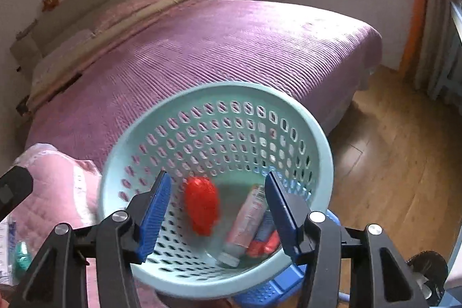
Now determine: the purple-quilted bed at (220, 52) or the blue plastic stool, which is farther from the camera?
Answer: the purple-quilted bed
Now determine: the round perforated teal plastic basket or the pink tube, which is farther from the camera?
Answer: the round perforated teal plastic basket
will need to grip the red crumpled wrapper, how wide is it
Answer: approx. 6.0 centimeters
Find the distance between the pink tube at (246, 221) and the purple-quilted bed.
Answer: approx. 58.8 centimeters
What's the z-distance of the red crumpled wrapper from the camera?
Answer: approx. 33.1 centimeters
